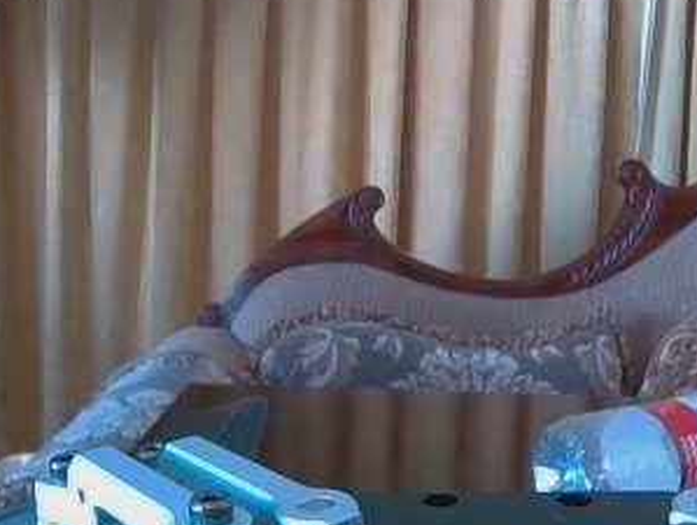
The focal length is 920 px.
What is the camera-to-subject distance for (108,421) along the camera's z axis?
52.83 inches

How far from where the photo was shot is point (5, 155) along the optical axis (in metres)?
2.476

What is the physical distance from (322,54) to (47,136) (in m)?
0.742

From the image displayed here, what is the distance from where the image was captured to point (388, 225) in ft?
7.924

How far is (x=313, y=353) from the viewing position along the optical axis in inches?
65.59

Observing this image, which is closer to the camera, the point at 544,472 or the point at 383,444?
the point at 544,472

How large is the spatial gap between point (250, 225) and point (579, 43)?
3.257ft

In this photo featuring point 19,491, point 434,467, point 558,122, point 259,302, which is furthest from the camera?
point 558,122

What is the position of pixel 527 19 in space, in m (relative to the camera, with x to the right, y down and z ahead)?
(0.471, -0.636, 2.343)

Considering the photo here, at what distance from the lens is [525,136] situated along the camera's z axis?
2.391 meters

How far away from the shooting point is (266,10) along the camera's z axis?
7.861ft

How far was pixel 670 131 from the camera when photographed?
92.84 inches

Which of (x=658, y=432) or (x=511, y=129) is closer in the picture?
(x=658, y=432)

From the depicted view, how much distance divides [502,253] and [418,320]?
0.715 m

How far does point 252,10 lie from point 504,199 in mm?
827

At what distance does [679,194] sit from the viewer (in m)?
1.892

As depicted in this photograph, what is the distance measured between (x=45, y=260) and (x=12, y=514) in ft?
4.872

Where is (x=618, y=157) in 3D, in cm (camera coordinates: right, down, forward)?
(71.5, -27.7, 236.2)

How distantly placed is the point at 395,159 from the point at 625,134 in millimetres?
618

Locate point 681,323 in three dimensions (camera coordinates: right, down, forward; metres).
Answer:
(0.640, 0.117, 1.720)

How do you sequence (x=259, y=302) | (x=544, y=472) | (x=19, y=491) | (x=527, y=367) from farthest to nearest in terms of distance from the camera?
(x=259, y=302), (x=527, y=367), (x=19, y=491), (x=544, y=472)

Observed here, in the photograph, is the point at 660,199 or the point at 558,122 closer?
the point at 660,199

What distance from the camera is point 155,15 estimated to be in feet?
7.912
